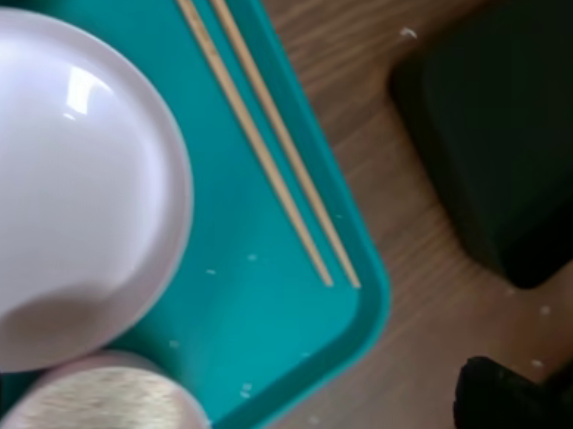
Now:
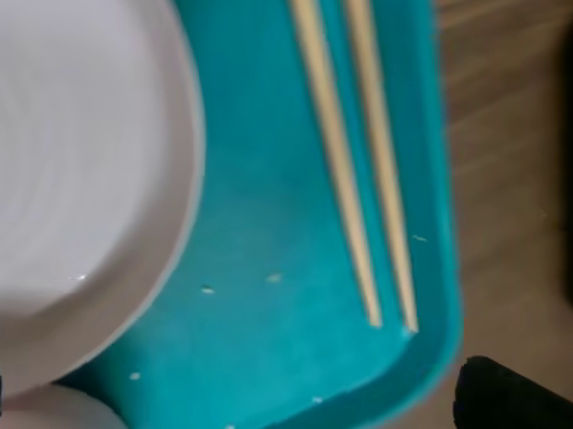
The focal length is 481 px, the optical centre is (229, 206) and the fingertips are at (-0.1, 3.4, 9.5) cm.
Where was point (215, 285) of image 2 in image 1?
[215, 267]
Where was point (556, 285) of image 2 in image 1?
[454, 245]
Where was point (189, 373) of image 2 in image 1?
[210, 338]
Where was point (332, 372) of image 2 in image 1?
[310, 330]
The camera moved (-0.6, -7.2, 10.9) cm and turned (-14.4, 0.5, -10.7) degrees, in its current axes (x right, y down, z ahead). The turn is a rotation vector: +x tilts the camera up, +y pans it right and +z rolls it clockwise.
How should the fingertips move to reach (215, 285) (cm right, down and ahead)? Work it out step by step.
Same point in image 1: (215, 267)
Lens distortion: small
Without the rotation = (215, 267) rotated by (14.4, -0.5, 10.7) degrees = (211, 142)
Parallax in y = 142 - 285 = -143 px
Pixels from centre = 142 - 206 = -64 px
Depth = (focal length · move down - pixels from centre · move ahead) / parallax = (481 · (-7.2) - (-64) · 10.9) / (-143) = (-3463.2 - (-697.6)) / (-143) = -2765.6 / (-143) = 19.3 cm
Right of the camera = (x - centre x) · depth / focal length = (215 - 229) · 19.3 / 481 = -0.6 cm
Down from the camera = (y - centre y) · depth / focal length = (285 - 206) · 19.3 / 481 = 3.2 cm
From the fingertips = (right, down, depth) - fingertips = (-0.6, 3.2, 19.3) - (-0.1, 3.4, 9.5) = (-0.5, -0.2, 9.8) cm
Would the fingertips close on that exact spot? no
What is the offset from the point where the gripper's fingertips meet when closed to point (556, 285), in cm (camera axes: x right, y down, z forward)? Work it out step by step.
Same point in image 1: (454, 245)
Lens distortion: small
Without the rotation = (454, 245) rotated by (14.4, -0.5, 10.7) degrees = (449, 165)
Parallax in y = 165 - 285 = -120 px
Pixels from centre = 165 - 206 = -41 px
Depth = (focal length · move down - pixels from centre · move ahead) / parallax = (481 · (-7.2) - (-41) · 10.9) / (-120) = (-3463.2 - (-446.9)) / (-120) = -3016.3 / (-120) = 25.1 cm
Right of the camera ≈ 17.3 cm
Down from the camera ≈ 4.2 cm
From the fingertips = (right, down, depth) - fingertips = (17.3, 4.2, 25.1) - (-0.1, 3.4, 9.5) = (17.4, 0.8, 15.6) cm
Would the fingertips close on that exact spot? no
